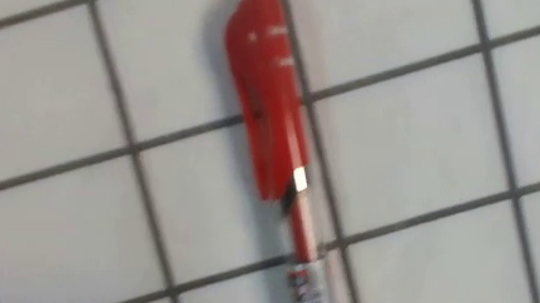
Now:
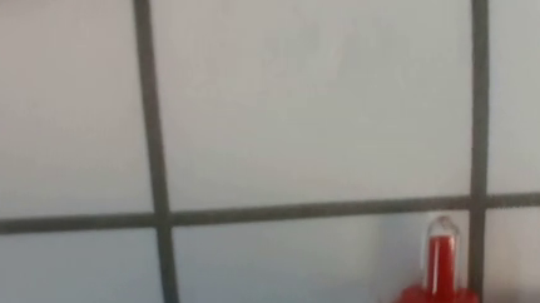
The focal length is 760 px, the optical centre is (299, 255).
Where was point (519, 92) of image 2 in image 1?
out of view
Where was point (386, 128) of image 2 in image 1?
out of view
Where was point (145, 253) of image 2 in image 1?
[81, 42]
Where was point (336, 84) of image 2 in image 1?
out of view
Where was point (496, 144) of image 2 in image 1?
out of view
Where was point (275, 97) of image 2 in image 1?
out of view
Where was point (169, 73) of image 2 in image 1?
out of view
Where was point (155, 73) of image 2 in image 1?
out of view
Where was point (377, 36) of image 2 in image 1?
out of view
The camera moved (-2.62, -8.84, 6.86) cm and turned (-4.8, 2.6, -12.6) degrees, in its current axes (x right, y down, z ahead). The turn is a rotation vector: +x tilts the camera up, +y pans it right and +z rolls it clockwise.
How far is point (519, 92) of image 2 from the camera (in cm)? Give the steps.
Same point in image 1: out of view, so can't triangulate
Depth by eye: about 12.9 cm
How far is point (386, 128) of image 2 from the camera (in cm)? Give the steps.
Same point in image 1: out of view, so can't triangulate
Depth by eye: about 13.0 cm
